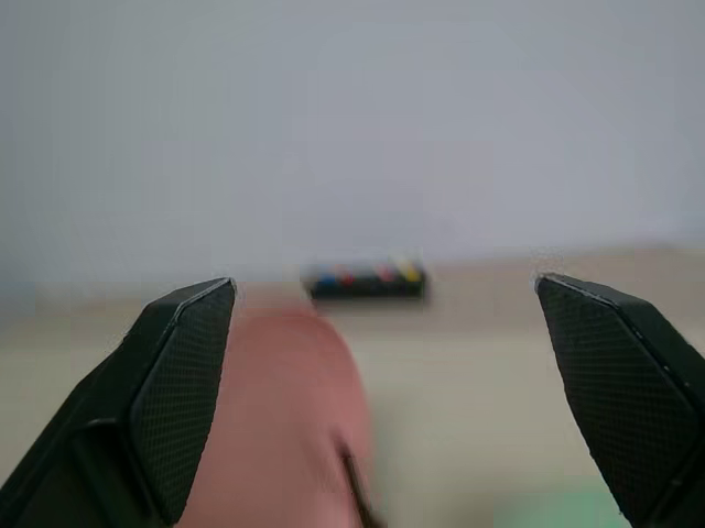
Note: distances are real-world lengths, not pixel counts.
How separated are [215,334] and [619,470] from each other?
0.077m

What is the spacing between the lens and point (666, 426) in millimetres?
61

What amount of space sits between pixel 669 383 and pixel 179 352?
0.240 feet

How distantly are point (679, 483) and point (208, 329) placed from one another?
0.080 m

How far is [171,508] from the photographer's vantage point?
66mm

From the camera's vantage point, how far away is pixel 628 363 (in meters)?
0.069

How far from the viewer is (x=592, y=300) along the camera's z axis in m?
0.079

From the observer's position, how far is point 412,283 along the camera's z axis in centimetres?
57.6

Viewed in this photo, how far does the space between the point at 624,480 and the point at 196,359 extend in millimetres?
75

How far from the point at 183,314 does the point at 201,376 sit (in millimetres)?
15

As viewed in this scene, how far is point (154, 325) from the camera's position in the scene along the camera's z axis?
0.226 ft

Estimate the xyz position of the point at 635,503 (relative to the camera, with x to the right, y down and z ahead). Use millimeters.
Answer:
(45, 38, 68)

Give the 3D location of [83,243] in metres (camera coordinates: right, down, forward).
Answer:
(-0.507, -0.035, 0.831)

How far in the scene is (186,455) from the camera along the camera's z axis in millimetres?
72

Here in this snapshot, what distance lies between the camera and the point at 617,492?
7.2 centimetres

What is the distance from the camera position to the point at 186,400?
72mm

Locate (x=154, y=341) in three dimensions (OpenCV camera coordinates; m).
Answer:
(-0.029, 0.012, 0.065)

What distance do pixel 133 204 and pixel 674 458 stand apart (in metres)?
0.852
